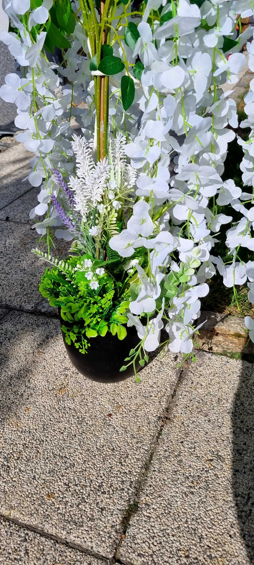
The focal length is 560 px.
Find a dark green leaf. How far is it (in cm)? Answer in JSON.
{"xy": [127, 91], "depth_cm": 94.4}
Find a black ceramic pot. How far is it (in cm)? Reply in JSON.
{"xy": [104, 356], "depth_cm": 122.0}
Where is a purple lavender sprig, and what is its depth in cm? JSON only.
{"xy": [64, 187], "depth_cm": 111.6}
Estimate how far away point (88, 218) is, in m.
1.157
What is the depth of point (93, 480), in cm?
111.6
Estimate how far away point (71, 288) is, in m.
1.188
